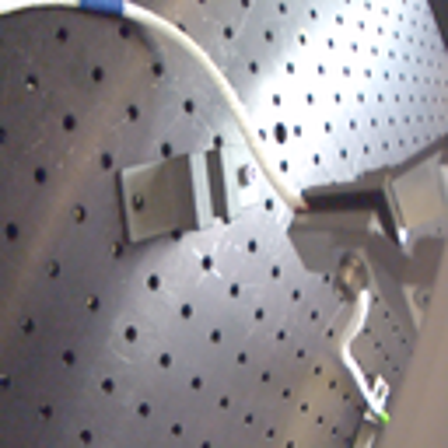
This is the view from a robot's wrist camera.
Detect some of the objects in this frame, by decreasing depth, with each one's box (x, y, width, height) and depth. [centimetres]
1. white cable: [340, 290, 45, 126]; 28.4 cm
2. gray metal bracket: [119, 147, 140, 95]; 18.1 cm

